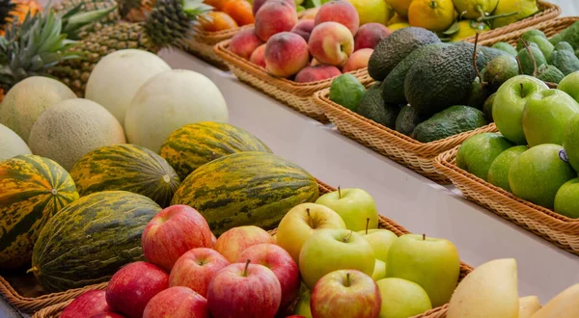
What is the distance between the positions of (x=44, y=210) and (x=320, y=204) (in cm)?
74

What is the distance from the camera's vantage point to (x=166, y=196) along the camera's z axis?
1916mm

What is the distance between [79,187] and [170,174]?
0.25 metres

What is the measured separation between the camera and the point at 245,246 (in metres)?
1.38

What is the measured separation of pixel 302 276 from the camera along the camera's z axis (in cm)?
129

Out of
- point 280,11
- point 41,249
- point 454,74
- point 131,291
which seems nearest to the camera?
point 131,291

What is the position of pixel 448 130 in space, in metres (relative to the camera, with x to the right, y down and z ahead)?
(0.47, -0.08, 2.10)

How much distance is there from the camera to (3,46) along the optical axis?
2.78 m

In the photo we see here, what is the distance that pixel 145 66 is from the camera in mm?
2584

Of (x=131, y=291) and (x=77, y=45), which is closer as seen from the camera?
(x=131, y=291)

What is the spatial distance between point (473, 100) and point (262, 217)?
85 centimetres

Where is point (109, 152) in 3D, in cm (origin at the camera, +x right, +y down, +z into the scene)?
(-50, -2, 195)

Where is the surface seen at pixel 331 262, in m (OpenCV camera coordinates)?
(0.07, 0.18, 1.24)

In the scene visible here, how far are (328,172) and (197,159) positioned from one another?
0.58 meters

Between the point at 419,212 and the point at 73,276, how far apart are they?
0.98 m

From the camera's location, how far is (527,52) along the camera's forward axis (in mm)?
2250

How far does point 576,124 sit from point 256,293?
36.2 inches

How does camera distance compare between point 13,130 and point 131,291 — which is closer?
point 131,291

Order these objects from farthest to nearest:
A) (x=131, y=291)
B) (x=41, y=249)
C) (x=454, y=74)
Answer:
(x=454, y=74)
(x=41, y=249)
(x=131, y=291)

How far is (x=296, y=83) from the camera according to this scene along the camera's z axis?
2.64 m

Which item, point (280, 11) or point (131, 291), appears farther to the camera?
point (280, 11)

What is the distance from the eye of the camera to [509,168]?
1804 millimetres

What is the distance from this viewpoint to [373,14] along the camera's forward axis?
120 inches
